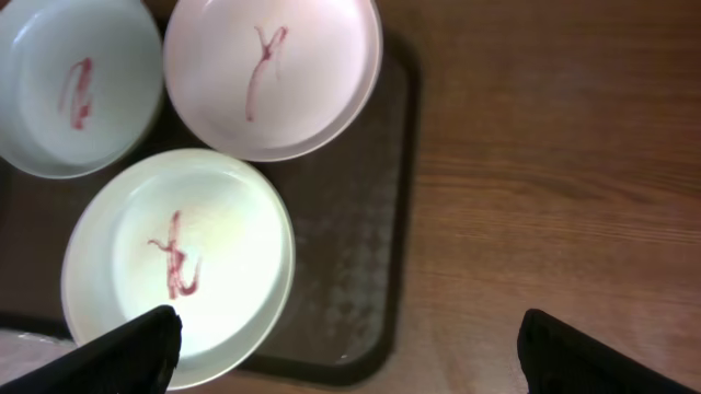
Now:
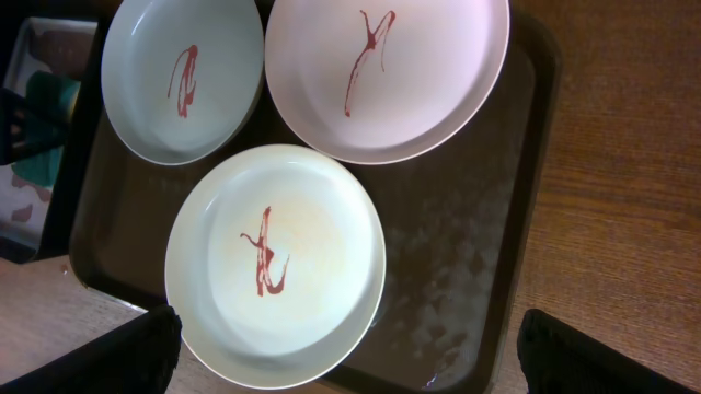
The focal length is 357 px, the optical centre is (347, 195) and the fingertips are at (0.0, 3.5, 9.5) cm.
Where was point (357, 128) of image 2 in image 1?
[260, 130]
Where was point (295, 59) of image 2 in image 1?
[197, 69]
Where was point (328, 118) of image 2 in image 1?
[231, 123]
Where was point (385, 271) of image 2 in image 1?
[294, 261]
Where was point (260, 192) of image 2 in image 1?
[167, 197]
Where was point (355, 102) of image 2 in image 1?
[256, 107]
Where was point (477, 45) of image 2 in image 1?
[356, 55]
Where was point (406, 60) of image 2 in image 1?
[299, 69]
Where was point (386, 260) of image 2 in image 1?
[295, 250]
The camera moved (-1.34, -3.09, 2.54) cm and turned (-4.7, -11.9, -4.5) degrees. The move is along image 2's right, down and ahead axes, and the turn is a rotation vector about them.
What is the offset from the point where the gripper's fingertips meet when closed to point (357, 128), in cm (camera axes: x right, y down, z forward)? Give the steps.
Same point in image 1: (260, 130)
Lens distortion: small
Corrected for the turn = (260, 130) rotated by (4.7, 11.9, 4.5) degrees = (341, 98)
Parallax in y = 98 - 128 = -30 px
Pixels from centre = 98 - 195 = -97 px
Depth = (focal length × move down - pixels from centre × move ahead) / parallax = (357 × (-3.09) - (-97) × 2.54) / (-30) = (-1103.13 - (-246.38)) / (-30) = -856.75 / (-30) = 28.6 cm
Right of the camera = (x - centre x) × depth / focal length = (357 - 347) × 28.6 / 357 = 0.8 cm
Down from the camera = (y - centre y) × depth / focal length = (128 - 195) × 28.6 / 357 = -5.4 cm
From the fingertips = (right, down, depth) - fingertips = (0.8, -5.4, 28.6) - (0.0, 3.5, 9.5) = (0.8, -8.9, 19.1) cm
Between the fingers? no
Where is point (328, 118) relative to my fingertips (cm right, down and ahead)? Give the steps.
Same point in image 1: (231, 123)
Lens distortion: small
Corrected for the turn = (231, 123) rotated by (4.7, 11.9, 4.5) degrees = (314, 90)
Parallax in y = 90 - 118 = -28 px
Pixels from centre = 90 - 195 = -105 px
Depth = (focal length × move down - pixels from centre × move ahead) / parallax = (357 × (-3.09) - (-105) × 2.54) / (-28) = (-1103.13 - (-266.7)) / (-28) = -836.43 / (-28) = 29.9 cm
Right of the camera = (x - centre x) × depth / focal length = (328 - 347) × 29.9 / 357 = -1.6 cm
Down from the camera = (y - centre y) × depth / focal length = (118 - 195) × 29.9 / 357 = -6.4 cm
From the fingertips = (right, down, depth) - fingertips = (-1.6, -6.4, 29.9) - (0.0, 3.5, 9.5) = (-1.6, -9.9, 20.4) cm
Between the fingers? no
